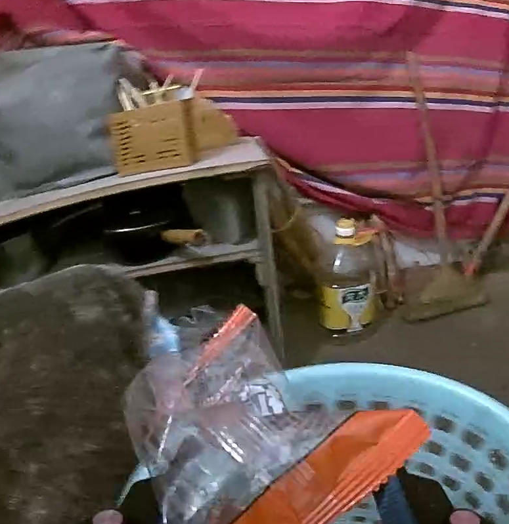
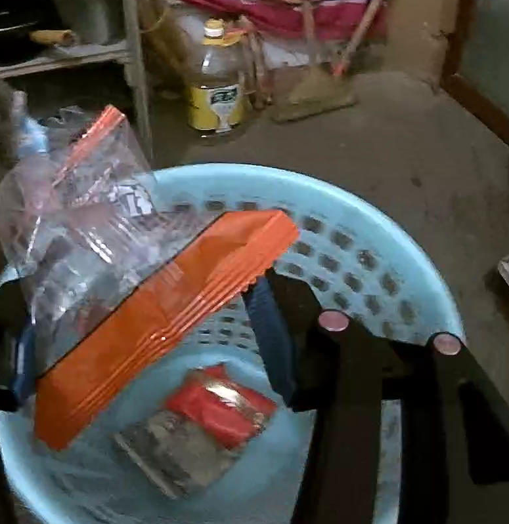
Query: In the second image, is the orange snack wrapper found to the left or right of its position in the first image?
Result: left
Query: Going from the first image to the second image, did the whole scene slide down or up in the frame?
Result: up
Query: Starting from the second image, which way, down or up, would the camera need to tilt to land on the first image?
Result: up
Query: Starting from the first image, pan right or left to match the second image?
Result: right
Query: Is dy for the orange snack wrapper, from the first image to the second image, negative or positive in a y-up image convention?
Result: positive
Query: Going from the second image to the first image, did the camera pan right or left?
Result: left
